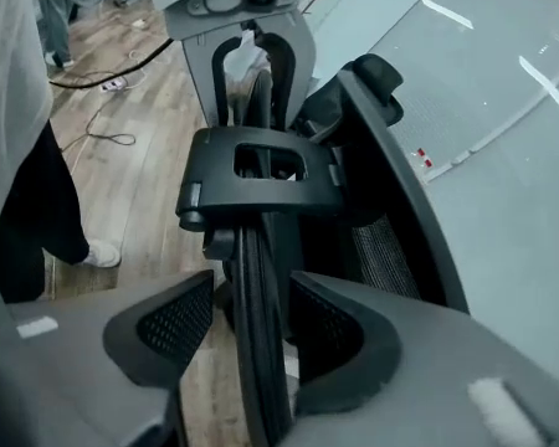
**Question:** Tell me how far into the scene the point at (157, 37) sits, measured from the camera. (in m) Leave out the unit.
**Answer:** 1.141

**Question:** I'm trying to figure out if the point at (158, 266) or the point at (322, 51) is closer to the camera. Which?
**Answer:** point at (158, 266)

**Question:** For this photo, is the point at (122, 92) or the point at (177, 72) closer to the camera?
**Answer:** point at (122, 92)

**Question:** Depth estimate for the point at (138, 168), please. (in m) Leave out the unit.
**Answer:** 0.856

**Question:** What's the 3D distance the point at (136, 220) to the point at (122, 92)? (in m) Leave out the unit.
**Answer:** 0.986

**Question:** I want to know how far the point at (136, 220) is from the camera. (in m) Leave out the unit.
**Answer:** 0.800

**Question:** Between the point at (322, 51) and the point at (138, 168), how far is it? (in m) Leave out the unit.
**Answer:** 1.950

